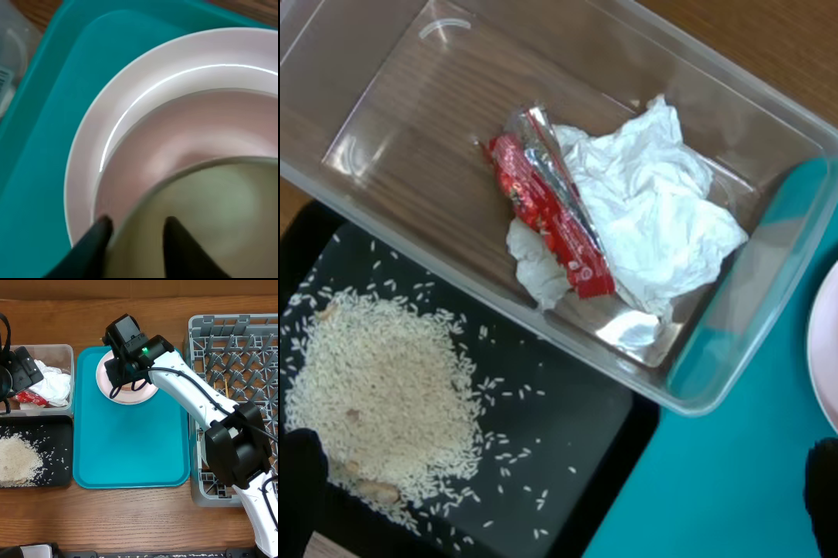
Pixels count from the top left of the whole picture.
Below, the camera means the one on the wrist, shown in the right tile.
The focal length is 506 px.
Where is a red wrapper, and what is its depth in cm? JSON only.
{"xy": [542, 202], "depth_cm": 32.5}
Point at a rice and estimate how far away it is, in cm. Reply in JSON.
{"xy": [387, 380], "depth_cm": 35.3}
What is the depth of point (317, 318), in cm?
35.3
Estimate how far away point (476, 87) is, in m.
0.376
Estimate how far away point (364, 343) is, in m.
0.354
